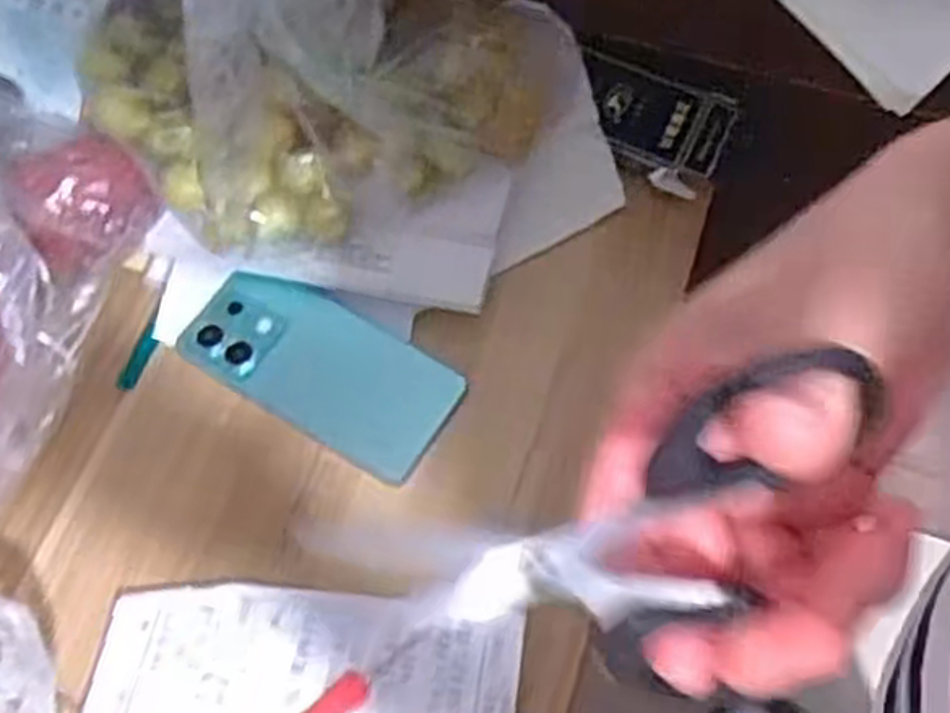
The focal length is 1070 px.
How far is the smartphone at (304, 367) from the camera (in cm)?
63.1
